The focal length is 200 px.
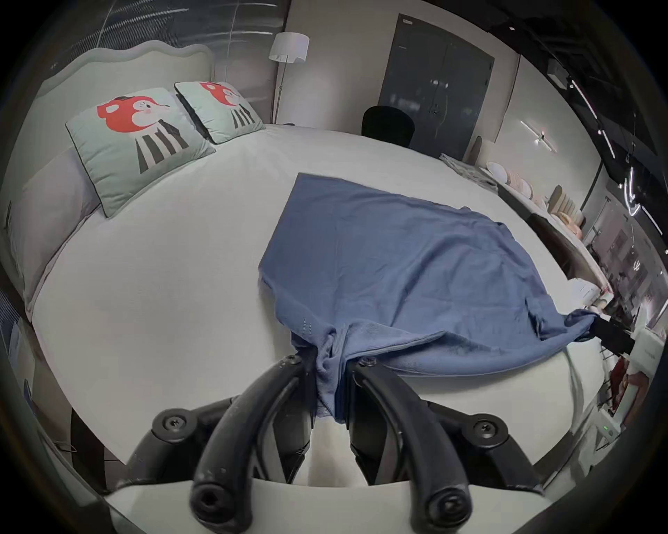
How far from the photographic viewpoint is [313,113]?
203.5 centimetres

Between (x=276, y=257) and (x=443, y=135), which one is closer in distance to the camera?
(x=276, y=257)

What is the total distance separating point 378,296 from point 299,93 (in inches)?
110.01

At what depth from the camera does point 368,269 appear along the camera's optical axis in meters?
0.24

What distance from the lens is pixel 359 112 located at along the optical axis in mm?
2034

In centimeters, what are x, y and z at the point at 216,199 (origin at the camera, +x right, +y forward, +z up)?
(-21.9, 31.1, 12.5)

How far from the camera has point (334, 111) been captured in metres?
2.02

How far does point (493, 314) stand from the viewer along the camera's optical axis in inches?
8.44

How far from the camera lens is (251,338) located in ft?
0.55

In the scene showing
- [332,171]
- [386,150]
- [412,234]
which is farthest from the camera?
[386,150]

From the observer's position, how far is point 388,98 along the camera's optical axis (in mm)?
1873

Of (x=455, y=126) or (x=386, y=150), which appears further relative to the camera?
(x=455, y=126)

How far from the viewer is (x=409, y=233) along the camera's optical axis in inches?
12.27

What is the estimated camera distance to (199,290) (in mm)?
186

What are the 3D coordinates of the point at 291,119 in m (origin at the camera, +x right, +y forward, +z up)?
(-0.569, 2.081, 1.918)

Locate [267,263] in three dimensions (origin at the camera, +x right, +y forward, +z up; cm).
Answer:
(-8.0, 22.6, 0.4)

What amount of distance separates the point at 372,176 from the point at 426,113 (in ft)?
8.43

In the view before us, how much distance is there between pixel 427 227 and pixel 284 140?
677mm

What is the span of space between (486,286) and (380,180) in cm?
36.9

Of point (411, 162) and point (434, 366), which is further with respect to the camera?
point (411, 162)

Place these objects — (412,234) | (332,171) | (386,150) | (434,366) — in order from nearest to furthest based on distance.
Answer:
(434,366)
(412,234)
(332,171)
(386,150)

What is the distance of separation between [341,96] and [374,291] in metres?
2.73

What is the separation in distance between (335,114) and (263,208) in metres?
2.55
